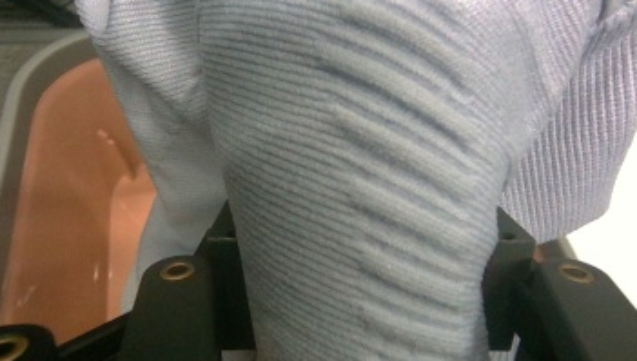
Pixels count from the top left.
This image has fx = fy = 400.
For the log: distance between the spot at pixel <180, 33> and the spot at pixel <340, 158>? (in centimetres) 4.9 cm
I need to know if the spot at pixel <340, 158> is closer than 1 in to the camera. No
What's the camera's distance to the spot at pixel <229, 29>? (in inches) 2.6 in
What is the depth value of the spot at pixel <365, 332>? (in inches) 2.4 in
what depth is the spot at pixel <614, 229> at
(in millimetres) 258 mm
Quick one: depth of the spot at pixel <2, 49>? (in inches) 40.9 in
